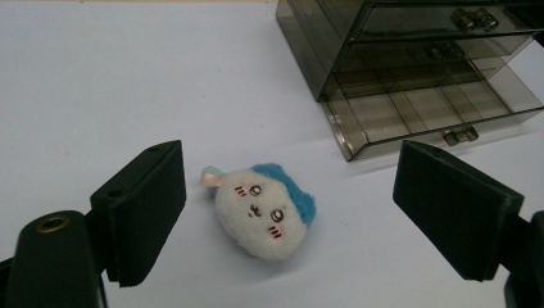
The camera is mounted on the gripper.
the depth move for the small plush toy to reach the smoky drawer organizer at 403,60, relative to the camera, is farther
Which way the smoky drawer organizer at 403,60 moves to reach the small plush toy, left or right in the image: left.
For the small plush toy versus the smoky drawer organizer at 403,60 in the camera frame, the vertical direction is down.
